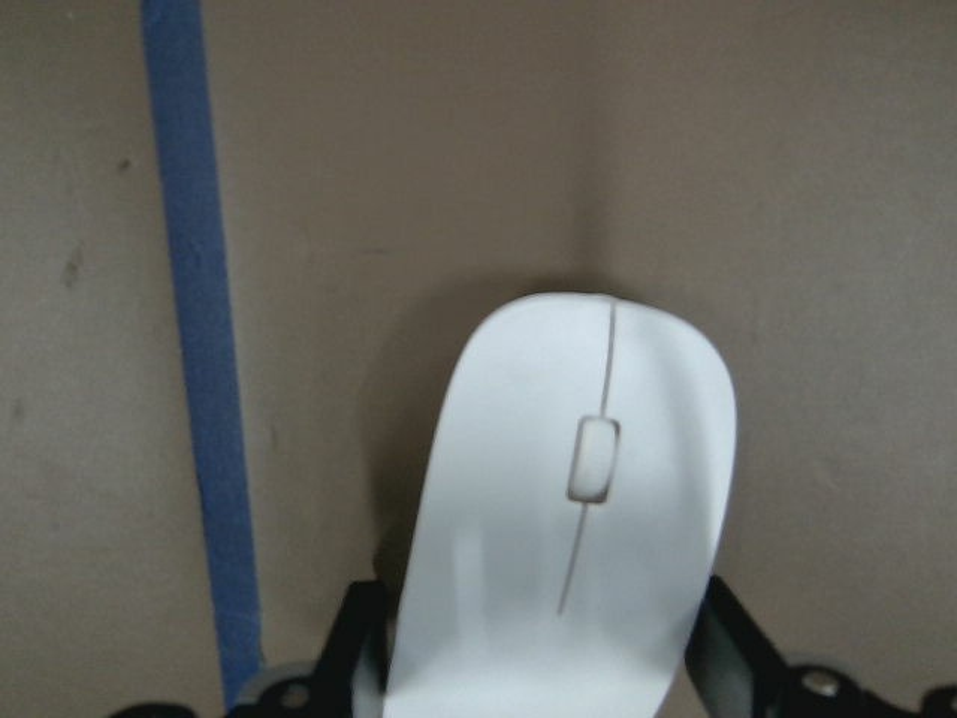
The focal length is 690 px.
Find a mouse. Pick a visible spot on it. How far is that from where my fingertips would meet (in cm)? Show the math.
Where the fingertips would meet: at (534, 614), depth ≈ 16.0 cm
Mouse: at (576, 486), depth ≈ 12.5 cm
Forward = object depth − fingertip depth = 12.5 − 16.0 = -3.5 cm
Right of the fingertips ≈ 0.5 cm
Down from the fingertips ≈ -3.6 cm
Straight-line distance = √(forward² + right² + down²) = √((-3.5)² + 0.5² + (-3.6)²) = 5.0 cm
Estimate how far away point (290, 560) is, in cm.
15.0
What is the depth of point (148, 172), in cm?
12.2
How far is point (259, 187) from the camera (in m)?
0.125
